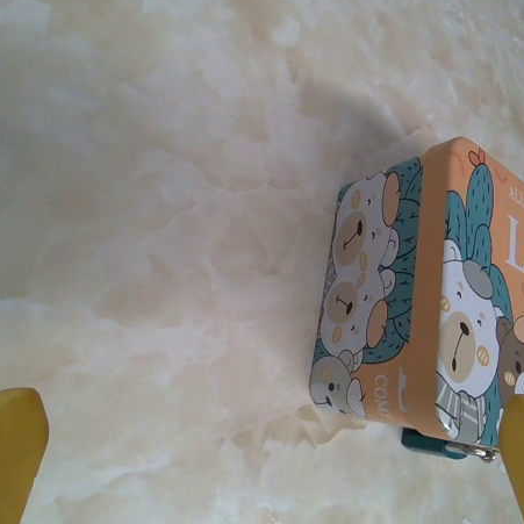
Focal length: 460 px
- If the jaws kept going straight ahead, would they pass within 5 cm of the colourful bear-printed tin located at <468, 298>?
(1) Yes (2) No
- 2
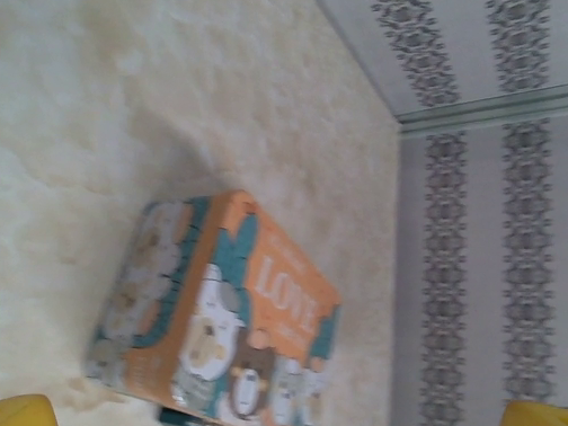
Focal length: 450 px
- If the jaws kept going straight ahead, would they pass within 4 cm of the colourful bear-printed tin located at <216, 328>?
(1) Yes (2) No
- 2
